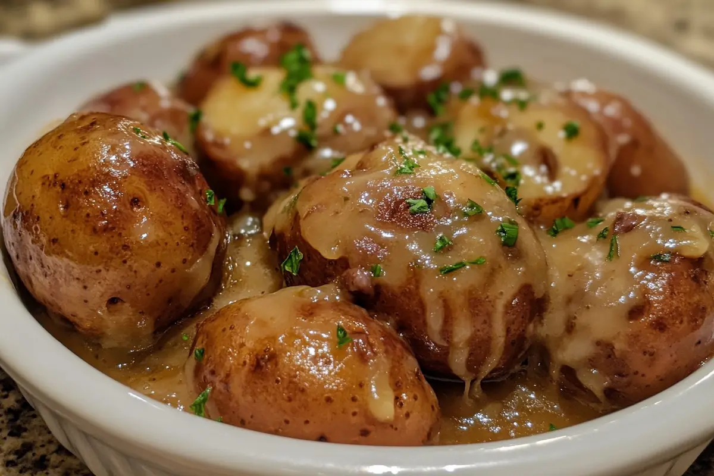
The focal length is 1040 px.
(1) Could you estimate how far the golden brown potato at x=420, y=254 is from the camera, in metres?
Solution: 0.218 m
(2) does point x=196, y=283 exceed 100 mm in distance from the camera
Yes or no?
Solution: Yes
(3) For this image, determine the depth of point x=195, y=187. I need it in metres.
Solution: 0.231 m
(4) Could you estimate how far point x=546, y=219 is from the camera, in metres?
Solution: 0.258 m
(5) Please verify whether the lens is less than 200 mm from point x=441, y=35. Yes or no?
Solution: No
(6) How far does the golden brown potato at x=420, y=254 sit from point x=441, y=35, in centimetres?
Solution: 12.4 cm
